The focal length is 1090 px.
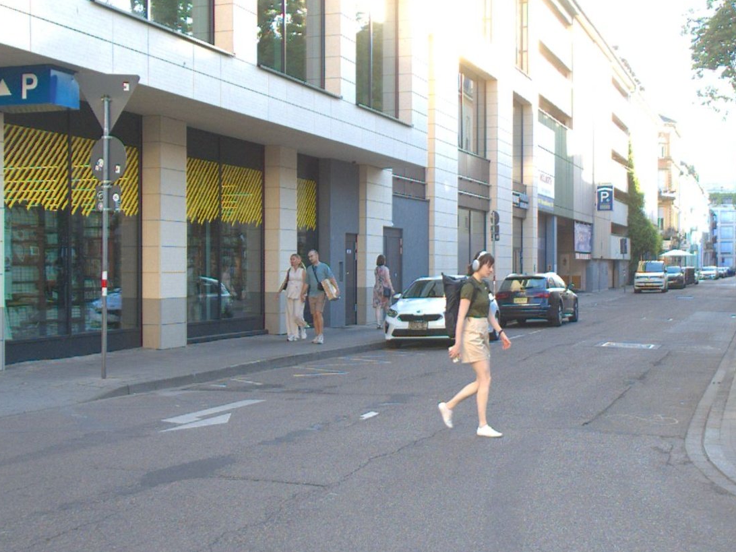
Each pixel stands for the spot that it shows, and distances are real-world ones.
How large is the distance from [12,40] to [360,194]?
15.4 metres

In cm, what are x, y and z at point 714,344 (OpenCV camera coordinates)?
(791, 149, 2466)

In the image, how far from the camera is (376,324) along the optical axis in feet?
92.0

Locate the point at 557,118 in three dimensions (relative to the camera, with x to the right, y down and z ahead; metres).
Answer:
(10.12, -7.99, 57.98)

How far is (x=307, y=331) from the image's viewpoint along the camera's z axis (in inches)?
868

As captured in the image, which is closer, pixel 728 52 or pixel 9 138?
pixel 9 138

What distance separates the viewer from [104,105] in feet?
46.5

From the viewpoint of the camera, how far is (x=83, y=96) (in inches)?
565

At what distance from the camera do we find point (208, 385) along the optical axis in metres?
15.5

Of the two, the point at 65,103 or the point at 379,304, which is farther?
the point at 379,304

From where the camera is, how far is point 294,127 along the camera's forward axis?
20244mm

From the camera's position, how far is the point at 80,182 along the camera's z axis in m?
16.8

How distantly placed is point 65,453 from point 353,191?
17.9 meters

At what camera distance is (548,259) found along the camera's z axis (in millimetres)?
54036

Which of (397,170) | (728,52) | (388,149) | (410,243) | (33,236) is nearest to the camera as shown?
(388,149)

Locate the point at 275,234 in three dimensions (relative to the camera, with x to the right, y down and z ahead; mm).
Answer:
(-1967, -844, 23183)

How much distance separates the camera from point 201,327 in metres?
22.6

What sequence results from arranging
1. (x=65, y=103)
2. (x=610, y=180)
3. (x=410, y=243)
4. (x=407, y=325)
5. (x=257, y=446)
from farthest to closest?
(x=610, y=180)
(x=410, y=243)
(x=407, y=325)
(x=65, y=103)
(x=257, y=446)

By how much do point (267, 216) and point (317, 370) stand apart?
18.9ft

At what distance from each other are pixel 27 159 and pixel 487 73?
84.5ft

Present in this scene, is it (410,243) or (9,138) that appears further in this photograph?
(410,243)

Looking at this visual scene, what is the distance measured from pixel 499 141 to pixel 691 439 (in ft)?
102

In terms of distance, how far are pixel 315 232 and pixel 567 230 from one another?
41.0 metres
